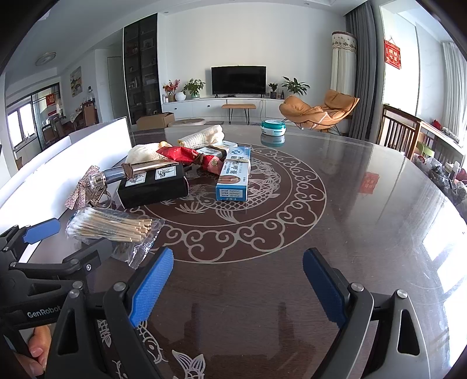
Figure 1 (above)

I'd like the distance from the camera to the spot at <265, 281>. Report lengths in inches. 6.2 inches
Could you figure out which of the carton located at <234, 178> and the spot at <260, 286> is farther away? The carton located at <234, 178>
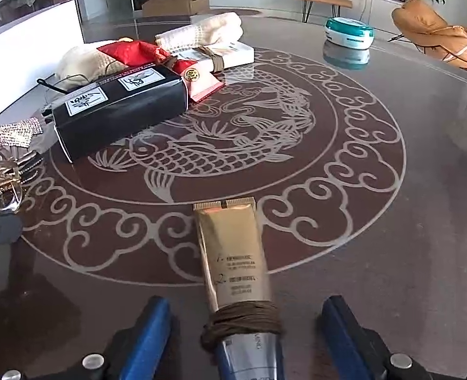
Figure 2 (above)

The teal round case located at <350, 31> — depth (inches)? 14.9 inches
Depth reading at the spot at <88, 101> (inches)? 8.3 inches
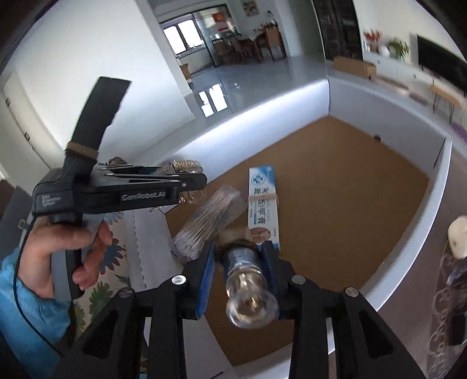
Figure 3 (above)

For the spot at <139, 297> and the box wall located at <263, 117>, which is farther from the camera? The box wall located at <263, 117>
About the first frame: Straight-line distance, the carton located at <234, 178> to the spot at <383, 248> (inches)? 9.3 inches
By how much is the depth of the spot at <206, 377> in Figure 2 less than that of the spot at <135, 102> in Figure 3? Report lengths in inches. 48.8 inches
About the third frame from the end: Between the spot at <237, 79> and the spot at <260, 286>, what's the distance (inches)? 119.8 inches
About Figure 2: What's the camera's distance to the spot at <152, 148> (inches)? 8.7 inches
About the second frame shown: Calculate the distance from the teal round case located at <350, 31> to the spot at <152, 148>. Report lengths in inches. 13.8 inches
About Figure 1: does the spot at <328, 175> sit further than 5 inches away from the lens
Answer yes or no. Yes
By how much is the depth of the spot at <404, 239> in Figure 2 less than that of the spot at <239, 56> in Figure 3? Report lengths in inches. 131.7 inches
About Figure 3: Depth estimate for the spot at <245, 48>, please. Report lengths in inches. 125.1 inches
